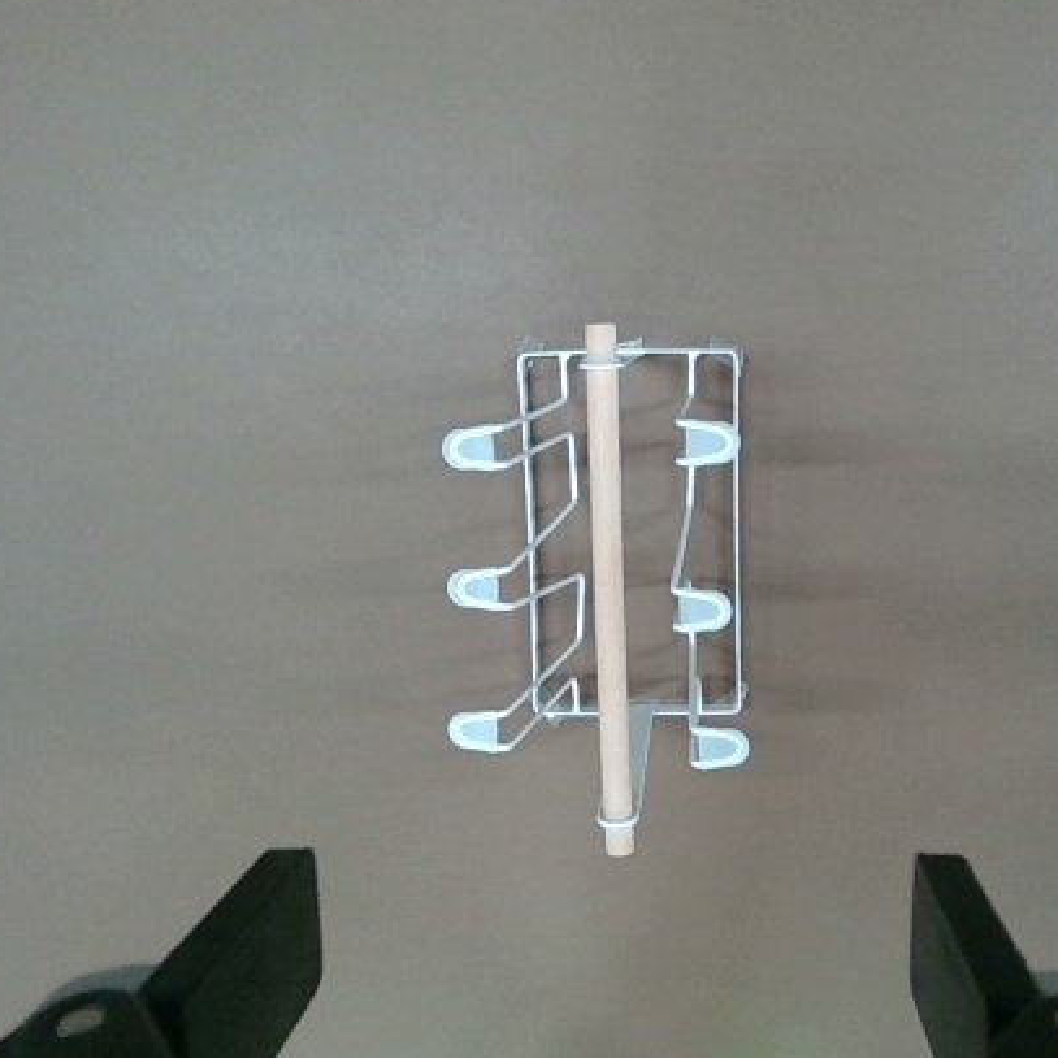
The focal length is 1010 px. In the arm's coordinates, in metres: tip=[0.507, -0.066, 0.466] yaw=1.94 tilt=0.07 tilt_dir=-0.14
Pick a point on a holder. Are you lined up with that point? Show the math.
Holder: pixel (705, 609)
Where the gripper would land: (687, 523)
Offset right in the image ~ 0.012 m
Offset up in the image ~ -0.020 m
Image right, in the arm's axes = (cos(yaw), sin(yaw)) = (cos(1.94), sin(1.94)) = (-0.361, 0.933)
Image up, in the arm's axes = (-sin(yaw), cos(yaw)) = (-0.933, -0.361)
Move = offset right * image right + offset up * image up = 0.012 * (-0.361, 0.933) + (-0.020) * (-0.933, -0.361) = (0.014, 0.018) m
Goal = tip + move = (0.507, -0.066) + (0.014, 0.018) = (0.521, -0.048) m
Length of the move = sqrt(0.014**2 + 0.018**2) = 0.023 m
Lined up (within 0.02 m)? 0.023 >= 0.02, so no
